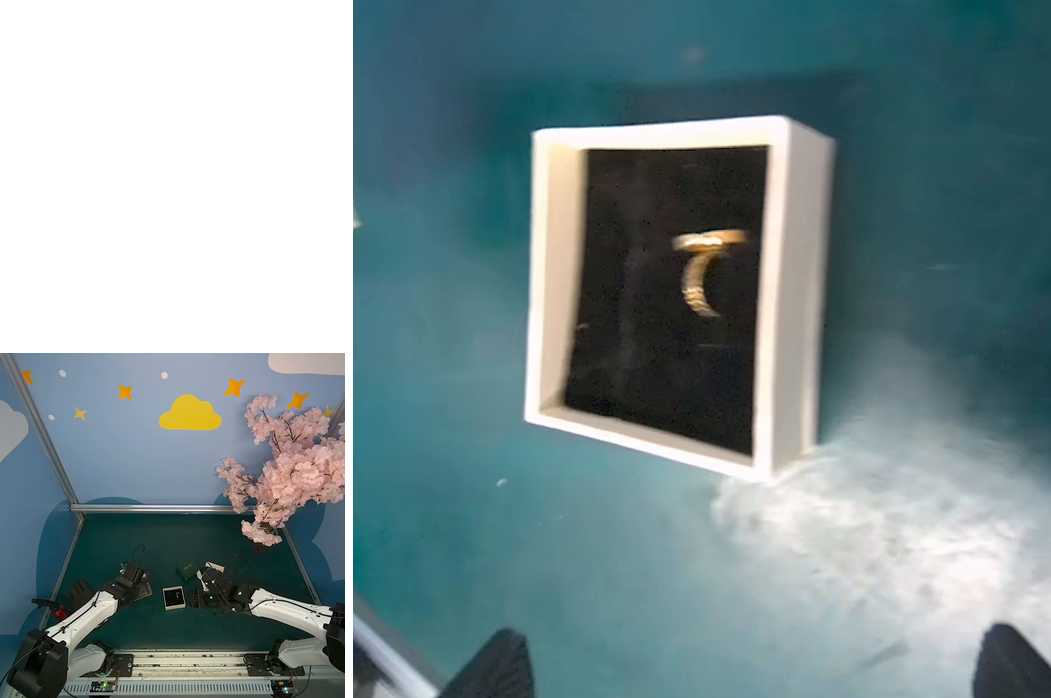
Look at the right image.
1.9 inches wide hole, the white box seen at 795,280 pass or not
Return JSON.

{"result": false}

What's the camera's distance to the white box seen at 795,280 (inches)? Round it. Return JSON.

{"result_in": 6}

